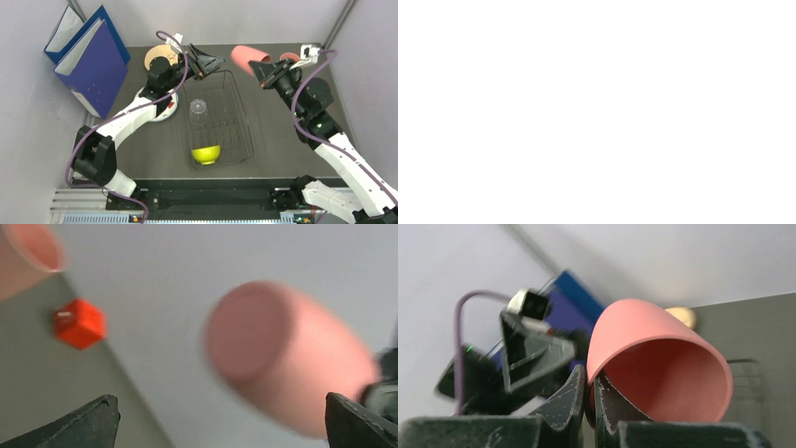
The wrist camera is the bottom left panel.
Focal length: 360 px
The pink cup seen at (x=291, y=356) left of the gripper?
no

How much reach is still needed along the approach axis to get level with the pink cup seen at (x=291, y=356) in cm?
2.9 cm

